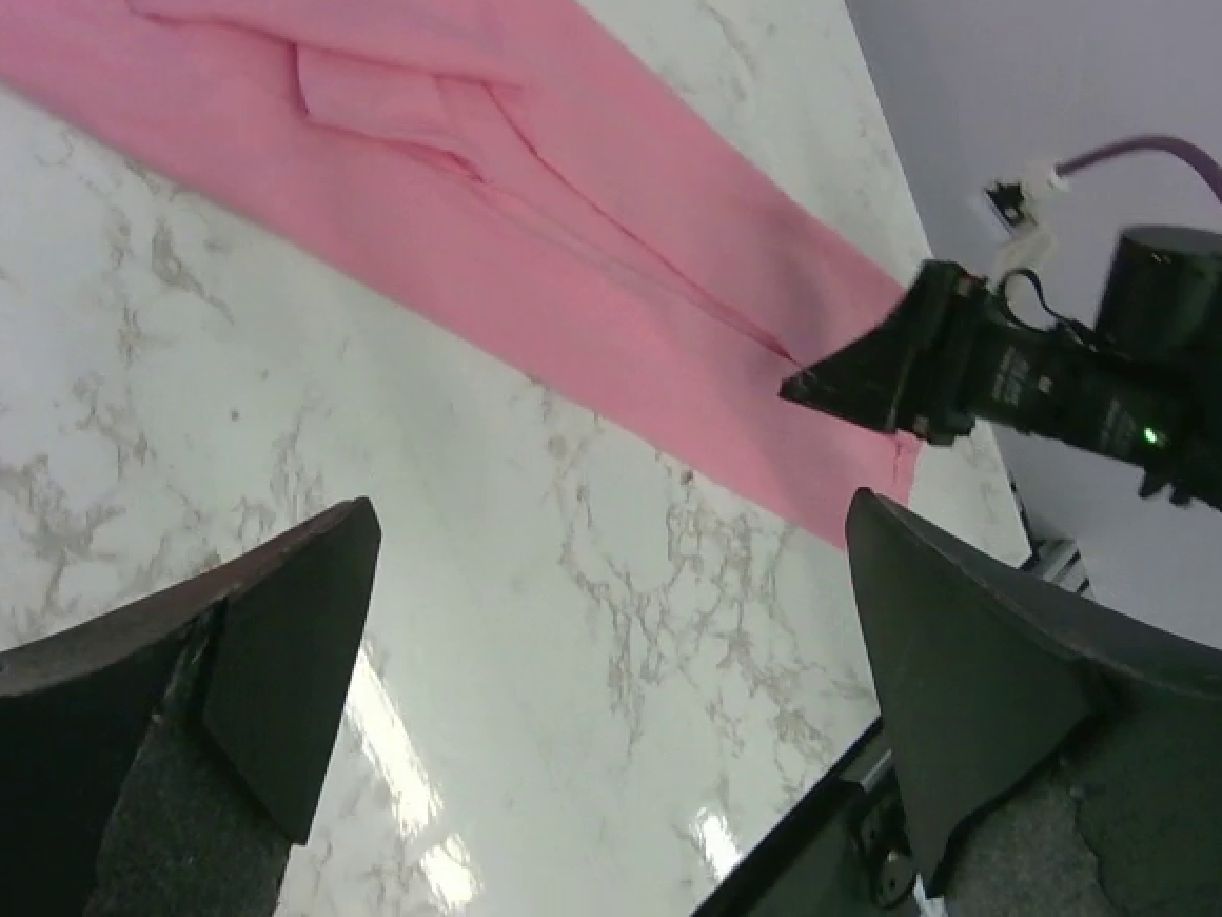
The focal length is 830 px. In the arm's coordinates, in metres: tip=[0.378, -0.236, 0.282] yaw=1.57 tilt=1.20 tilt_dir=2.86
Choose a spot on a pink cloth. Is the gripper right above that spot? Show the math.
Pink cloth: at (363, 74)
Where the gripper would land: (267, 572)
Error right in the picture ~ 0.023 m
Error up in the picture ~ 0.255 m
Picture right, in the arm's axes = (cos(yaw), sin(yaw)) = (cos(1.57), sin(1.57)) = (0.001, 1.000)
Picture up, in the arm's axes = (-sin(yaw), cos(yaw)) = (-1.000, 0.001)
Move = error right * picture right + error up * picture up = 0.023 * (0.001, 1.000) + 0.255 * (-1.000, 0.001) = (-0.255, 0.023) m
Goal = tip + move = (0.378, -0.236) + (-0.255, 0.023) = (0.123, -0.213) m
Distance to move = sqrt((-0.255)**2 + 0.023**2) = 0.256 m
Lined up (within 0.02 m)? 0.256 >= 0.02, so no
